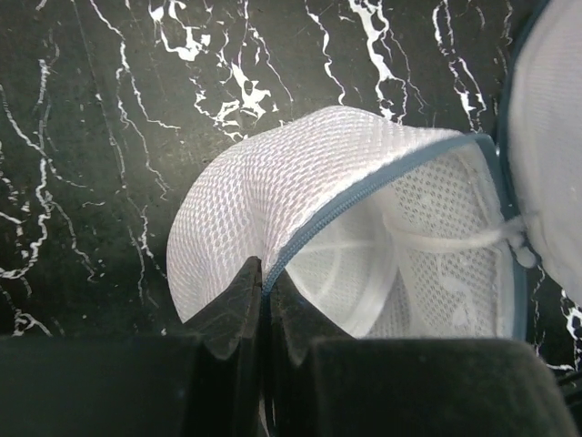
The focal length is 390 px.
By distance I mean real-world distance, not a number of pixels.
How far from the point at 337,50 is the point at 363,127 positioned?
0.501ft

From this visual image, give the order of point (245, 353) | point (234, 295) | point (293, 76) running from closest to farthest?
point (245, 353) → point (234, 295) → point (293, 76)

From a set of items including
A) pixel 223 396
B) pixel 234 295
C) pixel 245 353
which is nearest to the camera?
pixel 223 396

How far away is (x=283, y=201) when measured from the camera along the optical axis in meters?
0.136

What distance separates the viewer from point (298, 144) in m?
0.157

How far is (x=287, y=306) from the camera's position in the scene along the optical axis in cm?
9.9

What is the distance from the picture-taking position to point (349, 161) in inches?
5.23

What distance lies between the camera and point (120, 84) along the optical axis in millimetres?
248

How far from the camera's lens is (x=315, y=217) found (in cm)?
12.0

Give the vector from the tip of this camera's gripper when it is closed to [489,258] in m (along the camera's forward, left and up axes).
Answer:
(0.041, -0.104, 0.000)

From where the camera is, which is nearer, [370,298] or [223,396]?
[223,396]

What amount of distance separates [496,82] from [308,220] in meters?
0.265

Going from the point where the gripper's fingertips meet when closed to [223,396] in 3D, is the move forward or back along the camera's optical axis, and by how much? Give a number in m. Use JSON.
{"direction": "back", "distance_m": 0.101}

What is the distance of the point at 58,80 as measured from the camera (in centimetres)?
23.9

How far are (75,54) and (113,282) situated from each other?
0.485 feet

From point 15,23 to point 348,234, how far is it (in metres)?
0.241

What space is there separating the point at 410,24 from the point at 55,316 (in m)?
0.319

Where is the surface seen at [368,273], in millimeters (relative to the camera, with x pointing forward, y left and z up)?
(230, -45, -32)

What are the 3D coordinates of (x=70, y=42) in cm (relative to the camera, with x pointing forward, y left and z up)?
(24.0, 13.9, 11.1)

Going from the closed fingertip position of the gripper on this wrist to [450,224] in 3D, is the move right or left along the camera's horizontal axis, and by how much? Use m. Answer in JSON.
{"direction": "right", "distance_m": 0.085}

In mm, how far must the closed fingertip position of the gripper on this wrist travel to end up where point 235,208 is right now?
30

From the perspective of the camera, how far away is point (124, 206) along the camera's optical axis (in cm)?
25.1

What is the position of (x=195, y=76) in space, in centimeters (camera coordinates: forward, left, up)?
(25.8, 6.3, 9.4)

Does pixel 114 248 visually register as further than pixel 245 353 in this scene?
Yes

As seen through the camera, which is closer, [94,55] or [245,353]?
[245,353]

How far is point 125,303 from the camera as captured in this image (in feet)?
0.832

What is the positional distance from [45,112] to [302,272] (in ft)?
0.619
